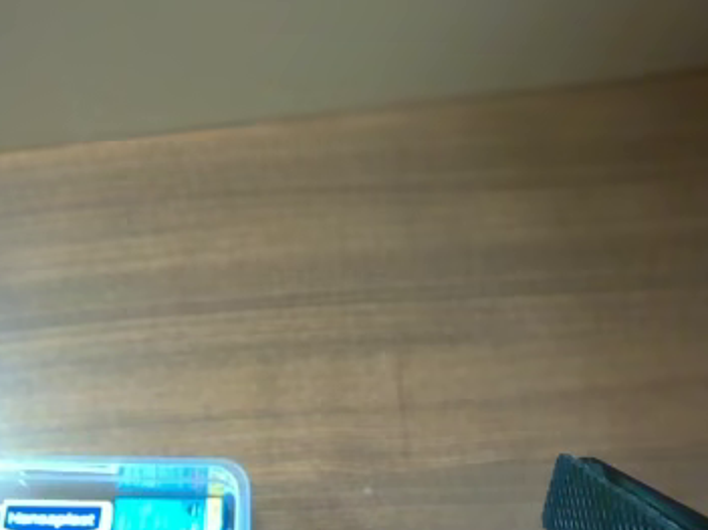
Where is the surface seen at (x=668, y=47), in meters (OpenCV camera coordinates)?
(0.321, -0.227, 0.726)

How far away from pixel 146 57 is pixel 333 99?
0.203m

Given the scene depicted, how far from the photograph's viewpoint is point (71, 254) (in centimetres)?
60.8

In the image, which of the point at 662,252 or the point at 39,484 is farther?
the point at 662,252

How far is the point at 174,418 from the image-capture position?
52.4 centimetres

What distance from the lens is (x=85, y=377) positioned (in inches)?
21.23

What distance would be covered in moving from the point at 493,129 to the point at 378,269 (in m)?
0.211

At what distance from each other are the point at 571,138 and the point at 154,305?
0.449m

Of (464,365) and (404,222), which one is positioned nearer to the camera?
(464,365)

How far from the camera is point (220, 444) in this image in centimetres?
51.4

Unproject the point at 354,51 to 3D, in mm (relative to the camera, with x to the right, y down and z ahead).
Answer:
(-2, -213, 652)

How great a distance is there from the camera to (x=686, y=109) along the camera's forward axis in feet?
2.374

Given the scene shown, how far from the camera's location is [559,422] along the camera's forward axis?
53.6cm

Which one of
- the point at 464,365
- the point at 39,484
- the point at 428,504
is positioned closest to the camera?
the point at 39,484

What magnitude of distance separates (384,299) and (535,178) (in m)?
0.203

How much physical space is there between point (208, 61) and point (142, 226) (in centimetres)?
17.7

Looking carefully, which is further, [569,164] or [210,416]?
[569,164]

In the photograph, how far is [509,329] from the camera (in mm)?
579

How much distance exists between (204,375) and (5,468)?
0.176m

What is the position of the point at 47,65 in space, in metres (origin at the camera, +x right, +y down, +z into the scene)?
(-0.298, -0.195, 0.594)

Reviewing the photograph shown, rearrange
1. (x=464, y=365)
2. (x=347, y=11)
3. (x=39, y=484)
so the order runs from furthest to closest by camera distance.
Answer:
1. (x=347, y=11)
2. (x=464, y=365)
3. (x=39, y=484)

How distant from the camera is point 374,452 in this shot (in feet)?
1.693

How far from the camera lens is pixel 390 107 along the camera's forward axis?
0.721 metres
